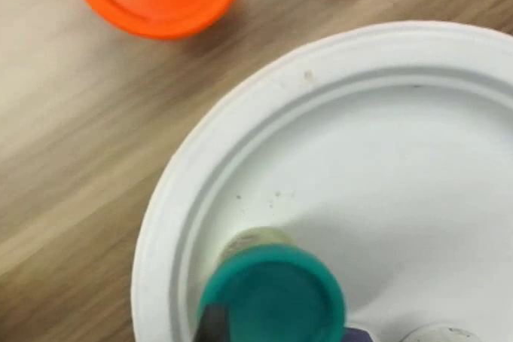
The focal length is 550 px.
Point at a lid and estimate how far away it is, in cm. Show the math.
Pixel: (163, 5)
Endpoints: (90, 6), (229, 6)
Apparent size = 229 - 90 = 139 px
True size ≈ 3.9 cm
Depth = focal length · true size / apparent size = 550 · 3.9 / 139 = 15.4 cm
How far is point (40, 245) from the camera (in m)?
0.23
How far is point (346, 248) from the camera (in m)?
0.24
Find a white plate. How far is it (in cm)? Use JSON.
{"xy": [418, 143], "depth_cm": 22.8}
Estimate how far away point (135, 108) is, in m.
0.22
